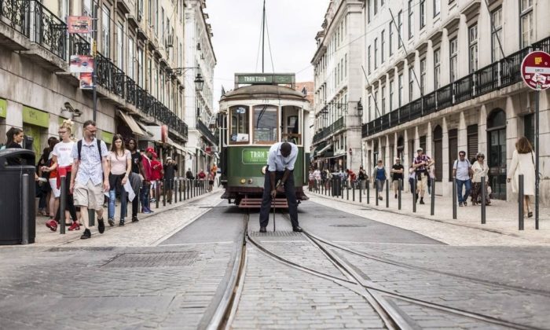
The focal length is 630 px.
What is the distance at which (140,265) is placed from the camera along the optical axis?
21.7ft

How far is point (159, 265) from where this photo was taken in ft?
21.4

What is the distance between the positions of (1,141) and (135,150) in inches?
113

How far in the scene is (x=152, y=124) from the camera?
3206cm

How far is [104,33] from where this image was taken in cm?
2347

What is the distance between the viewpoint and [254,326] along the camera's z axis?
13.1 feet

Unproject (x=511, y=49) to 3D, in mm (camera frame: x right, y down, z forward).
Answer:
(8272, -4047, 21922)

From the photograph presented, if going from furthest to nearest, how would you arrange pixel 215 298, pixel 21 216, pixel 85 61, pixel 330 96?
pixel 330 96, pixel 85 61, pixel 21 216, pixel 215 298

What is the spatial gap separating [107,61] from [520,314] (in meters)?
19.7

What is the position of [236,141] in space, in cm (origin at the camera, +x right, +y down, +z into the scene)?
(-97, -58, 1559)

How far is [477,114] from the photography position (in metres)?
25.2

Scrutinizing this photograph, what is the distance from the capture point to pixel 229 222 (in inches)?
487

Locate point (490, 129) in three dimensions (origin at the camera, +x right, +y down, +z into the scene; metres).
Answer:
(8.17, -1.36, 23.80)

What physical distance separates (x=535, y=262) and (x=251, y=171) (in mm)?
9069

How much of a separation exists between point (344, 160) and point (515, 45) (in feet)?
111

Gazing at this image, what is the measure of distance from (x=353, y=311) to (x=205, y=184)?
113 feet

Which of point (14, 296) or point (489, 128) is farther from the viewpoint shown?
point (489, 128)

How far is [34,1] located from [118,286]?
11.5 meters

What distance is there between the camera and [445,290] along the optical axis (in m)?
5.18

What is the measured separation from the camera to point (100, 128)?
72.5 feet

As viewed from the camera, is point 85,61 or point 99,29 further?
point 99,29

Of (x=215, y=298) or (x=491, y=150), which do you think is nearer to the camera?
(x=215, y=298)

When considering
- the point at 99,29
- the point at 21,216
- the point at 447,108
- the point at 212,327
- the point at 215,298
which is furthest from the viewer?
the point at 447,108
